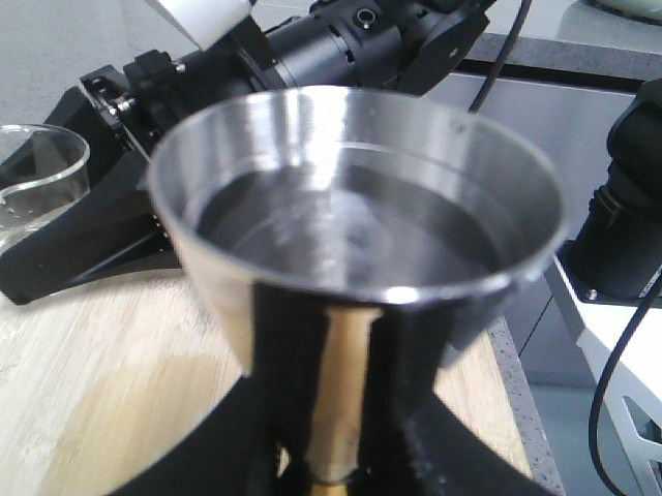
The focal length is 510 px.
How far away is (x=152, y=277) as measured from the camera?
0.783 ft

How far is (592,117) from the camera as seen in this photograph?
0.757m

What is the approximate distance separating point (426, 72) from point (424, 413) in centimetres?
22.0

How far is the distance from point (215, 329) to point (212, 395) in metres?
0.032

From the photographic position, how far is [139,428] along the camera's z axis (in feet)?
0.599

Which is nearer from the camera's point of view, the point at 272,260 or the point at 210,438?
the point at 210,438

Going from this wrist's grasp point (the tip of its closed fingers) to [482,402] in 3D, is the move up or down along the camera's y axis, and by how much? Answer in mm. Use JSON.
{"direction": "down", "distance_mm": 38}

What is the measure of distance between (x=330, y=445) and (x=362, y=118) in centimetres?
6.3

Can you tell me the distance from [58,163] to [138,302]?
68mm

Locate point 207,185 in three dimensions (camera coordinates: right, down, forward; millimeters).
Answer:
(-23, -8, 93)

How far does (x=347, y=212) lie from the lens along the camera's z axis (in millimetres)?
111

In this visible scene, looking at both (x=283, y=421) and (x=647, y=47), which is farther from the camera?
(x=647, y=47)

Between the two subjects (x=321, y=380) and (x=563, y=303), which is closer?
(x=321, y=380)

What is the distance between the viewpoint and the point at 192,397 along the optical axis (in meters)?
0.195

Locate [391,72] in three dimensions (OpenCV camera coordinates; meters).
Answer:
(0.029, -0.076, 0.251)

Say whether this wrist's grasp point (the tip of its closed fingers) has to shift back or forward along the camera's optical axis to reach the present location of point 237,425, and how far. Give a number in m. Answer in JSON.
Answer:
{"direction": "back", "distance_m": 0.045}

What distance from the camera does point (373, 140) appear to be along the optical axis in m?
0.107

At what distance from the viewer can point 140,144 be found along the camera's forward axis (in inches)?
8.70

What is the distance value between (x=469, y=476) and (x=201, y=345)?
0.167 metres

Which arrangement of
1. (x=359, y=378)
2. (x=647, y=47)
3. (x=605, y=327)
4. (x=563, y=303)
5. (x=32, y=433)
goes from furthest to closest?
(x=647, y=47) → (x=563, y=303) → (x=605, y=327) → (x=32, y=433) → (x=359, y=378)

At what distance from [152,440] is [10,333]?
0.077 meters

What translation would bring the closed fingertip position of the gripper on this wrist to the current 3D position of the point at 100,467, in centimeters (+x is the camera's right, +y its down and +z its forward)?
(-7.6, 4.7, 5.5)

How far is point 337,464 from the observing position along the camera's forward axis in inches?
2.95

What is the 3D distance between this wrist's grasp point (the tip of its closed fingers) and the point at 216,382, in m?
0.099

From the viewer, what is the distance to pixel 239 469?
0.210 ft

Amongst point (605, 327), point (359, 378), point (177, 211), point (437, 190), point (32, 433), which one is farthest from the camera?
point (605, 327)

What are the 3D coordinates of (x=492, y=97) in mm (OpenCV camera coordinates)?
(233, -187, 742)
